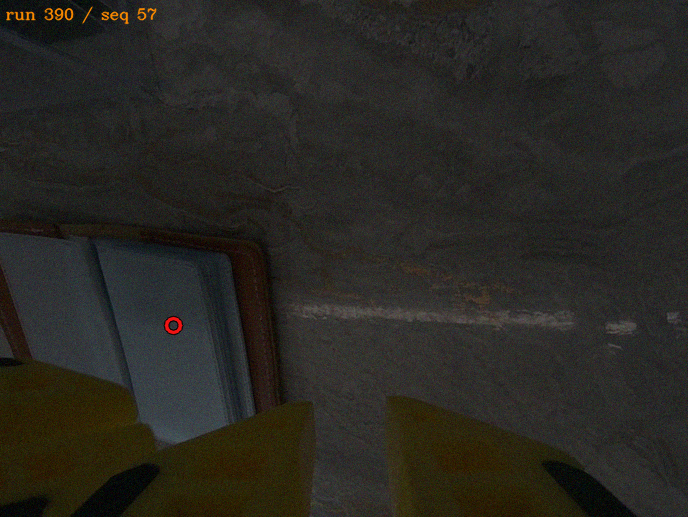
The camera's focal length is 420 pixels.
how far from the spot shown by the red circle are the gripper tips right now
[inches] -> Around 3.8 inches, I'd say.
